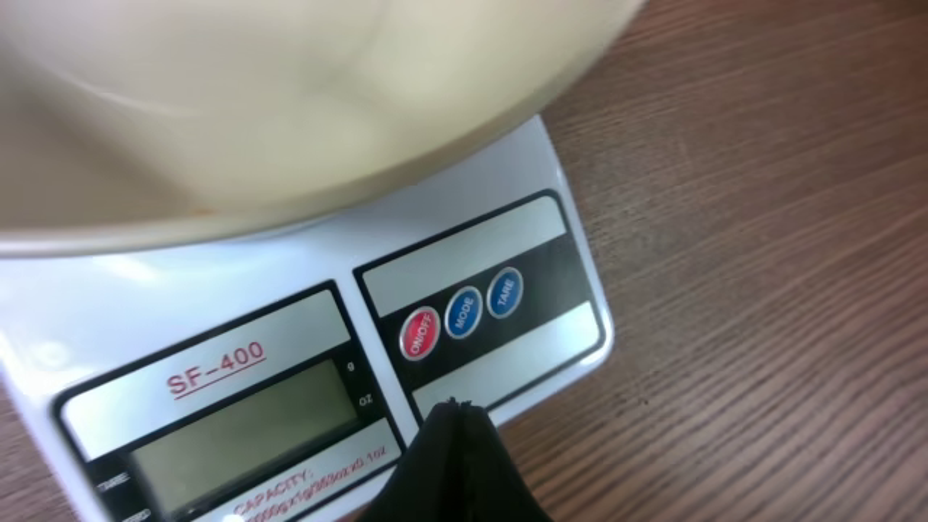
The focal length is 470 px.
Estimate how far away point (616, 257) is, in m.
0.178
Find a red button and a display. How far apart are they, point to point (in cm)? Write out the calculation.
Red button: pixel (421, 331), depth: about 13.4 cm
Display: pixel (239, 440), depth: about 11.7 cm
Difference in the image plane: about 5.1 cm
Depth difference = 13.4 - 11.7 = 1.7 cm
Straight-line distance = sqrt(difference in the image plane^2 + depth difference^2) = sqrt(5.1^2 + 1.7^2) = 5.4 cm
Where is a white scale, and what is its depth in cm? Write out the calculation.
Location: (229, 370)
Edges: (27, 427), (596, 276)
Size in pixels = sqrt((596 - 27)^2 + (427 - 276)^2) = 589 px
Real size: about 15.2 cm
Depth = focal length * real size / size in pixels = 470 * 15.2 / 589 = 12.1 cm
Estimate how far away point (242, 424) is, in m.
0.117
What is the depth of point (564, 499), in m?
0.163
